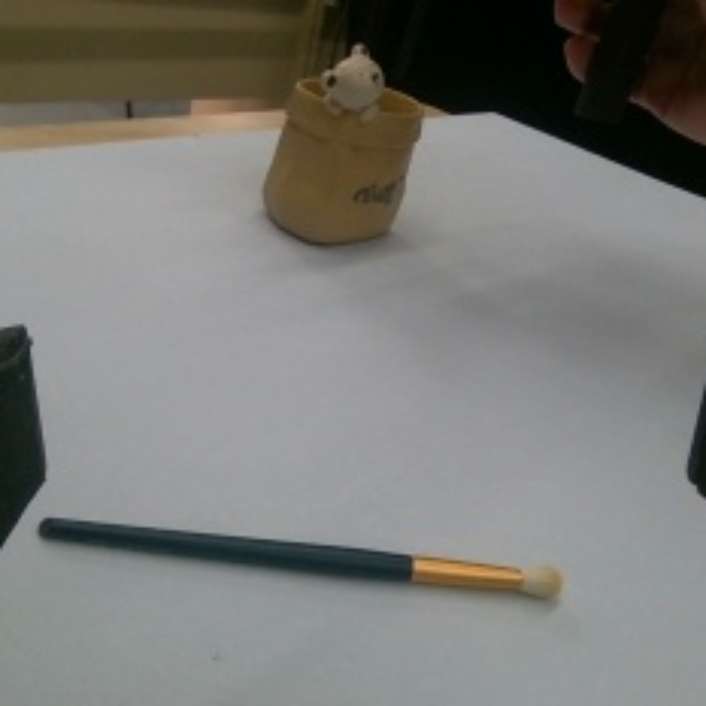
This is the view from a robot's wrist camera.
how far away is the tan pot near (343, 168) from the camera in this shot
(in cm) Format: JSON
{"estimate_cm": 35.4}
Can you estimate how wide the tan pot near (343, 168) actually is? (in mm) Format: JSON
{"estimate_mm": 76}
